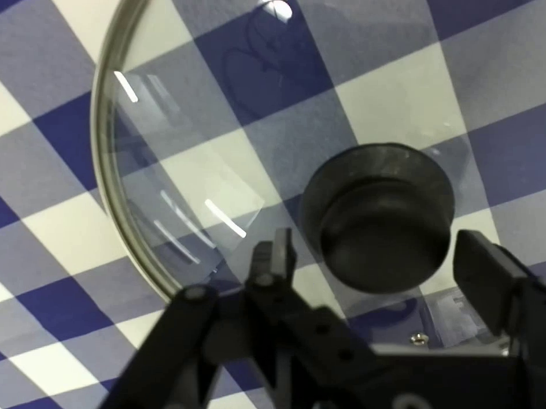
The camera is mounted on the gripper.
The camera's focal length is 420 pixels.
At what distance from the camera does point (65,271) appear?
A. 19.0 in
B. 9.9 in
B
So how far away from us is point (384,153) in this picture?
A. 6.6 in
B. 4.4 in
A
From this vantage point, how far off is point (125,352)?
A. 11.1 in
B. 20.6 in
A
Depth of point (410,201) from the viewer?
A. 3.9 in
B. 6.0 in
B
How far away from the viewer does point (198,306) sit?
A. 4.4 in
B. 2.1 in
A
